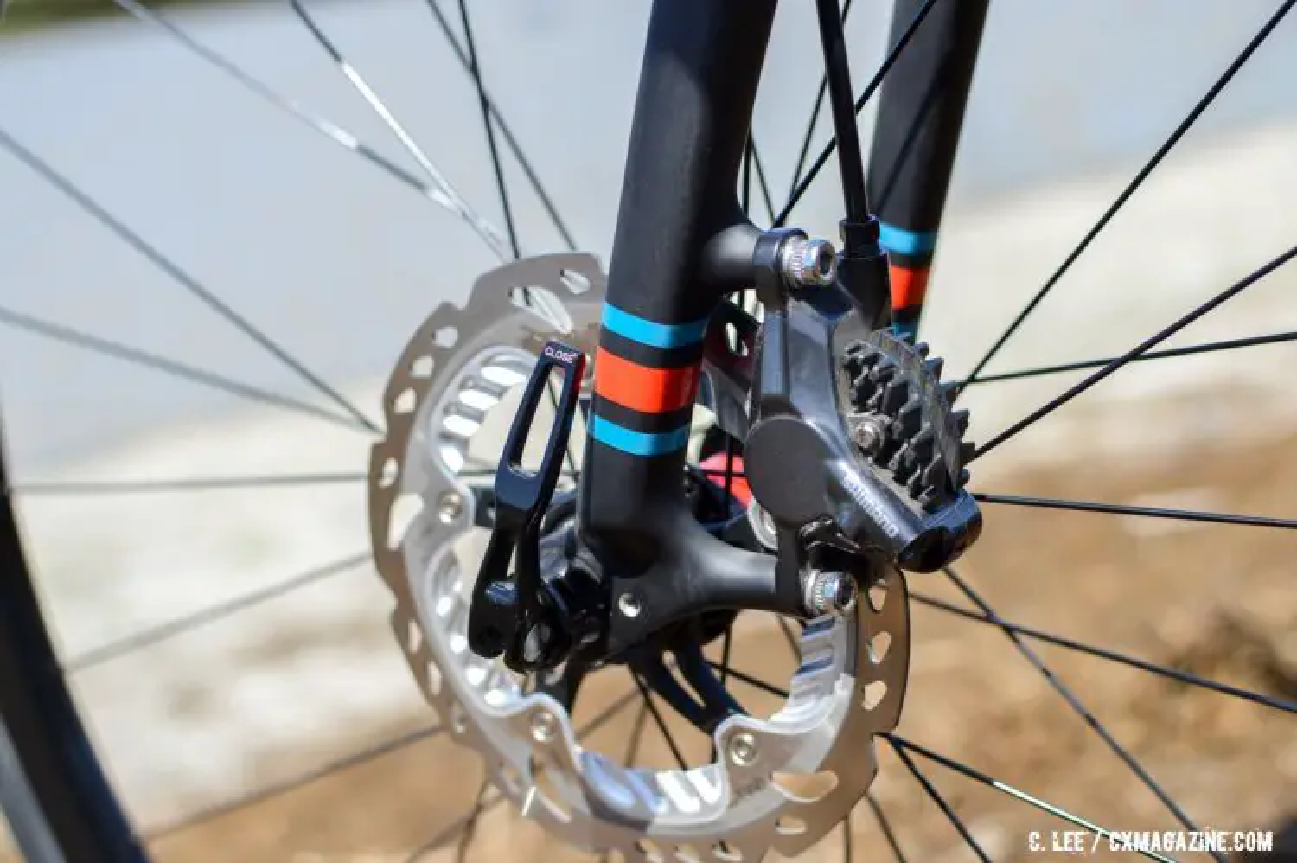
Tell me the width of the disc brake caliper near (865,453) in the real world. Tell me briefly.
=> Around 4.5 centimeters, I'd say.
length the red accent decal near (644,384) please
Tell me briefly.
=> About 2.2 centimeters, I think.
Which has more distance from the camera: the wheel spoke near (184,485) or the quick release lever near (521,524)? Answer in a sentence.
=> That would be the wheel spoke.
Along its longest axis, how long is the disc brake caliper near (865,453)? Tell me briefly.
=> Around 7.5 centimeters, longest side.
So how long's the quick release lever near (521,524)? Answer in a sentence.
=> It measures roughly 7.1 centimeters.
Need to know how long the blue accent decal near (652,329) is before moving on. Tell me briefly.
=> Maybe 2.1 centimeters.
